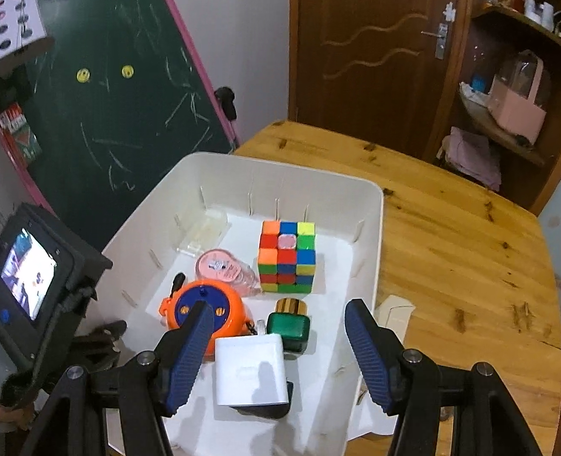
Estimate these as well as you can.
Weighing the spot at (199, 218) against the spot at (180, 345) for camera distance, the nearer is the spot at (180, 345).
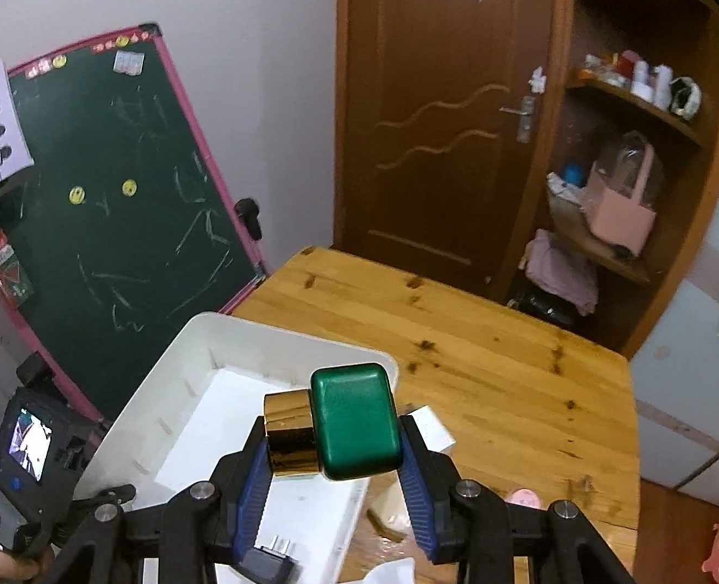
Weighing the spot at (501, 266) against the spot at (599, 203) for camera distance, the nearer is the spot at (599, 203).
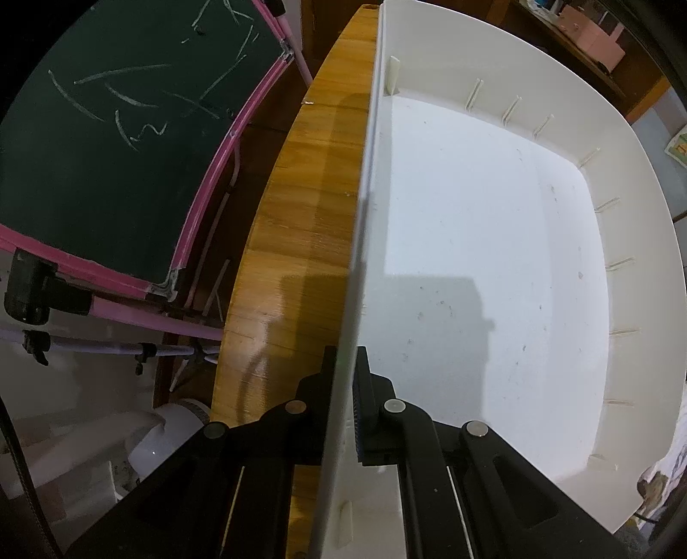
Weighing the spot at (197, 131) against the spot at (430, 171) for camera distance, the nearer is the spot at (430, 171).
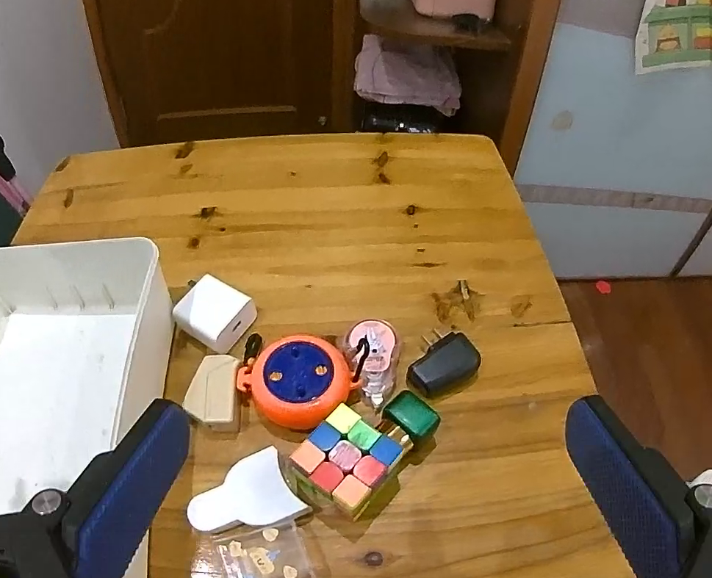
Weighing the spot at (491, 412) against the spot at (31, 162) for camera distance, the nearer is the spot at (491, 412).
